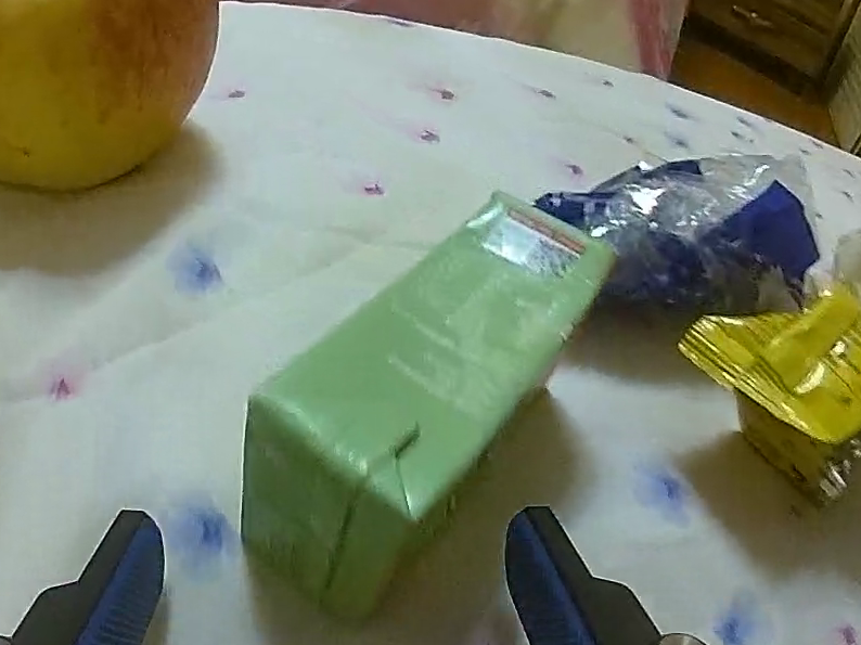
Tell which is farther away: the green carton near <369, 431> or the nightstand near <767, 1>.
the nightstand
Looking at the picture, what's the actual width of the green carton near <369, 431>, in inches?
1.3 in
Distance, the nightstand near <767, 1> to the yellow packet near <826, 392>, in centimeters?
224.2 cm
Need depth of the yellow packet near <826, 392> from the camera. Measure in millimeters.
145 mm
